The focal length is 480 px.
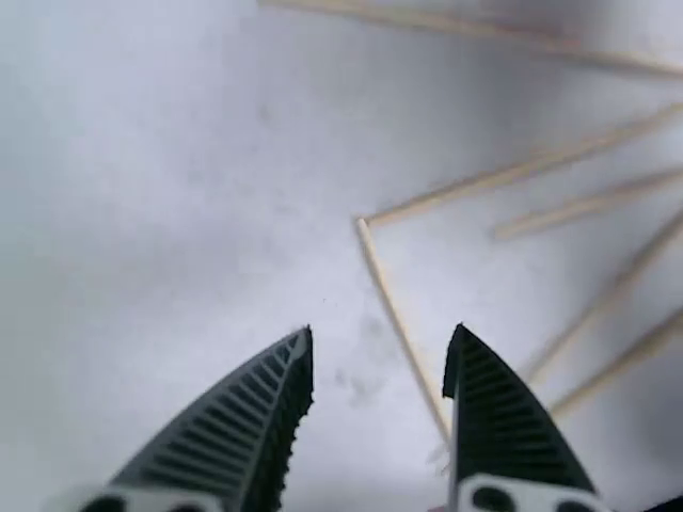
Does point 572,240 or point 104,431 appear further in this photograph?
point 104,431

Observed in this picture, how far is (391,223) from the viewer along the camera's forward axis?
0.729 feet

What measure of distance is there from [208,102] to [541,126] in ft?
0.48

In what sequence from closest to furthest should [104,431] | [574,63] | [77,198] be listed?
1. [574,63]
2. [77,198]
3. [104,431]

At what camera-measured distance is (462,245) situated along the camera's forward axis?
223 millimetres

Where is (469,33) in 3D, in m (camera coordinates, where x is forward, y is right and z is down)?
(0.199, 0.052, -0.092)

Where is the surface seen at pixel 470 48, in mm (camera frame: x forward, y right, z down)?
(201, 53, -87)

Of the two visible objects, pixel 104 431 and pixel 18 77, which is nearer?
pixel 18 77

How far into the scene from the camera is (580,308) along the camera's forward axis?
228 mm

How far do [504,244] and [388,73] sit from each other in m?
0.09

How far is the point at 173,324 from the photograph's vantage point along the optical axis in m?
0.24

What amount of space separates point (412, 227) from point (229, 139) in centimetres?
9.2

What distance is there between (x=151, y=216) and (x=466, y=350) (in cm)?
17.1

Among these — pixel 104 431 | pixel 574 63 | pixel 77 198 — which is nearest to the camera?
pixel 574 63

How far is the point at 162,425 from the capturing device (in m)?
0.26

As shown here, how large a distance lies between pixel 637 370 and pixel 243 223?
0.20 metres

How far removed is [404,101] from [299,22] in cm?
5.5

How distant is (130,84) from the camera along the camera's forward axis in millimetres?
215

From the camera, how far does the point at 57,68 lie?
0.22 meters

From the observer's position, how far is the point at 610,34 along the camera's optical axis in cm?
19.6

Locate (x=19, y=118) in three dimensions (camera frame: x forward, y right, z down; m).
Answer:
(0.223, -0.149, -0.064)

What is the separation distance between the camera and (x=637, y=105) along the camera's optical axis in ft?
0.67

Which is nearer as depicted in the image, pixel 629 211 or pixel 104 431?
pixel 629 211
